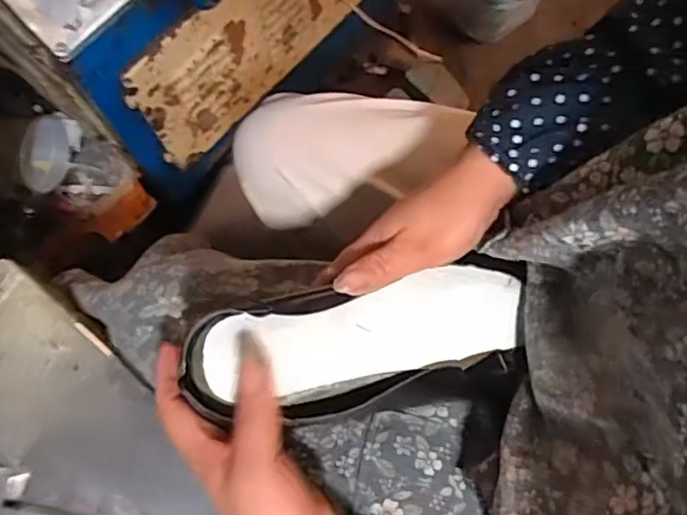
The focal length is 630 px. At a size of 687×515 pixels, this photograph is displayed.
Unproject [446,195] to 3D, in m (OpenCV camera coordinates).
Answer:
(0.065, -0.039, 0.400)

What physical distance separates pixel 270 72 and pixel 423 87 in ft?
1.266

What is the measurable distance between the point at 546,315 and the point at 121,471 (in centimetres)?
33.2

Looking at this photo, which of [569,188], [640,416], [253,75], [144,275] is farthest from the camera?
[253,75]

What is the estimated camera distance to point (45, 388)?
19.48 inches

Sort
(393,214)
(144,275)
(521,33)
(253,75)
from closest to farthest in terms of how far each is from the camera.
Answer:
1. (393,214)
2. (144,275)
3. (253,75)
4. (521,33)

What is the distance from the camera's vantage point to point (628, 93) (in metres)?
0.377

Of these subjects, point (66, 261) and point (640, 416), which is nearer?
point (640, 416)

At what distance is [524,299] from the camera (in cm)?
42.1

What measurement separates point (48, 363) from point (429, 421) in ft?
0.991

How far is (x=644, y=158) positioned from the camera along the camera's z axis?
0.322 metres

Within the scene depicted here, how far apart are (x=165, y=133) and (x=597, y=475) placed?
0.830 metres

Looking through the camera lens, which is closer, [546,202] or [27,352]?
[546,202]

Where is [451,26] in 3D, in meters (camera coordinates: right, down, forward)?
(0.245, -0.523, 1.422)

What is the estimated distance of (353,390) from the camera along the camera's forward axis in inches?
15.36

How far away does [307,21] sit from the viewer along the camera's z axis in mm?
1067

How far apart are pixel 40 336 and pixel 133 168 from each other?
0.520 meters

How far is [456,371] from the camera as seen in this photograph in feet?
1.270

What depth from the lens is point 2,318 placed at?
0.509m

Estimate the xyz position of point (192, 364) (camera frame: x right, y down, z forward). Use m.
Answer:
(-0.089, 0.063, 0.373)

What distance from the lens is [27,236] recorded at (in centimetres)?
84.9

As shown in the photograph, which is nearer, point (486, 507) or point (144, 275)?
point (486, 507)

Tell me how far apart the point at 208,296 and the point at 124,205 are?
0.683 m
